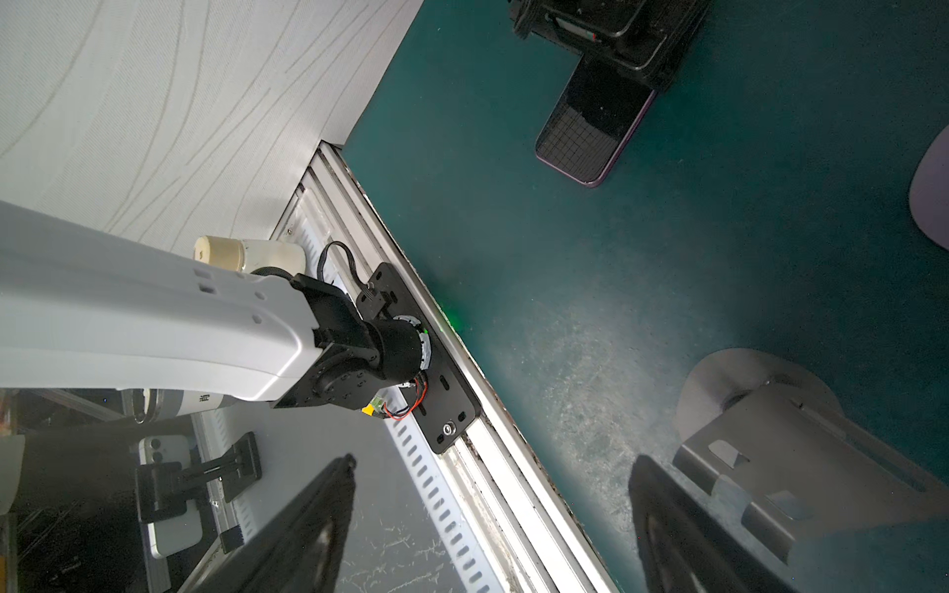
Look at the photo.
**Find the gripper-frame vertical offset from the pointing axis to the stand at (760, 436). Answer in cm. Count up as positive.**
-3.5

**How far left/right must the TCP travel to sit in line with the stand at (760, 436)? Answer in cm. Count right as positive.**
12.0

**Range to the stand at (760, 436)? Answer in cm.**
14.7

